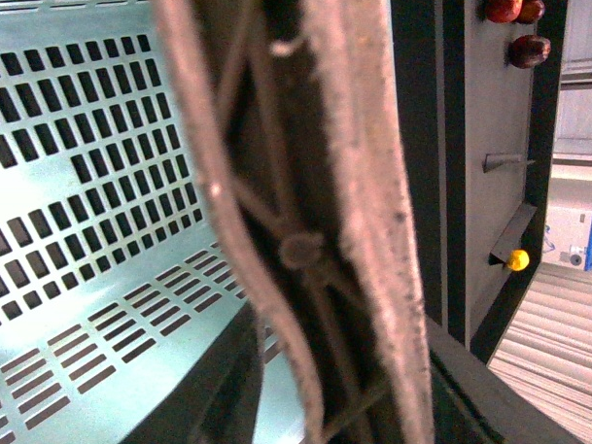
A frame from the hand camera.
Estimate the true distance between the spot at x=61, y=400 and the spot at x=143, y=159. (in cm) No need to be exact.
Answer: 19 cm.
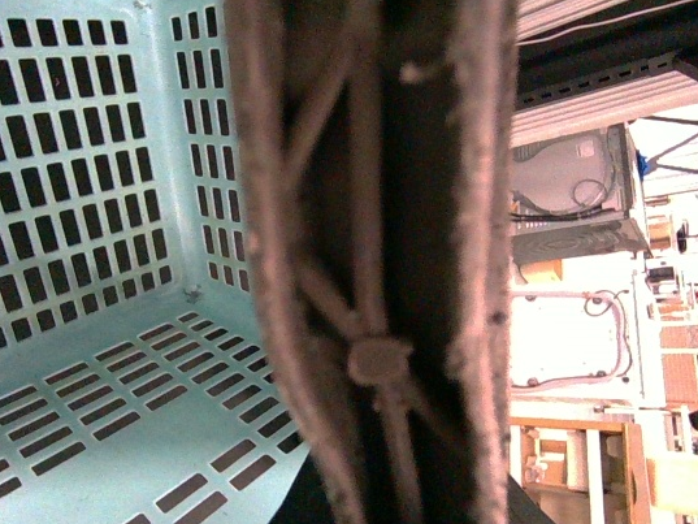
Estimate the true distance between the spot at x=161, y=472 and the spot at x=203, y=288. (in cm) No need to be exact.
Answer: 14 cm.
